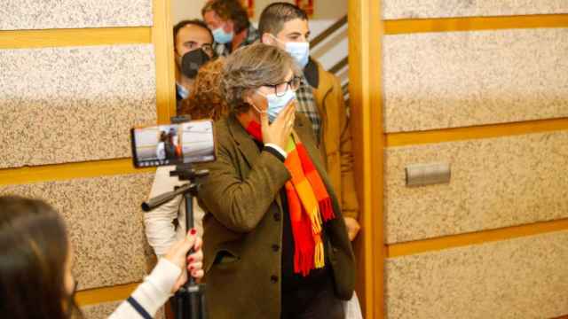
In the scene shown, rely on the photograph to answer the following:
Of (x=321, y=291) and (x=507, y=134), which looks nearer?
(x=321, y=291)

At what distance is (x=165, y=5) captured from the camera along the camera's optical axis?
2.31 meters

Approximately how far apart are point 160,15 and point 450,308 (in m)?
1.53

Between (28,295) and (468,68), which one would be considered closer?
(28,295)

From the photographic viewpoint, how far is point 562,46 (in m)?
2.90

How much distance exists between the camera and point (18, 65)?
217cm

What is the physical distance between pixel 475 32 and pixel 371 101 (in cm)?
48

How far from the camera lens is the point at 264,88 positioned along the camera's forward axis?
2.10 m

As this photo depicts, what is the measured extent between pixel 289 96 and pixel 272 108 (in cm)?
6

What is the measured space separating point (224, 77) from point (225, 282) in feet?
1.91

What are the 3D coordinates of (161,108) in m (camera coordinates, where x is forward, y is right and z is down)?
(2.33, -0.38, -0.16)

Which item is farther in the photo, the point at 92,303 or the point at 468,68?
the point at 468,68

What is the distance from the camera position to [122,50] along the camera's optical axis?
226 centimetres

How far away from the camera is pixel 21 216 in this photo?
124 centimetres

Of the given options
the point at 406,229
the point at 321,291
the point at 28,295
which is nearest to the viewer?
the point at 28,295

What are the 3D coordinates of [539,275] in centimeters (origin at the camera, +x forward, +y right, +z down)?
(300, 102, 46)

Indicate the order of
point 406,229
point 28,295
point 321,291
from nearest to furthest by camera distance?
point 28,295 < point 321,291 < point 406,229

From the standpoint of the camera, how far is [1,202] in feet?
4.18

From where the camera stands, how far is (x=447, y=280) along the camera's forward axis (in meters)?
2.82

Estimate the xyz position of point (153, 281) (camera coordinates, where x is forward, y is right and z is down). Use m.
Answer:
(1.56, -0.27, 0.25)

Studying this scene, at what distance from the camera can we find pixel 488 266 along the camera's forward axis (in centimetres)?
289

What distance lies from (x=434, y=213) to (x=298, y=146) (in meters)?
0.78

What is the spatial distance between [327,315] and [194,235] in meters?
0.75
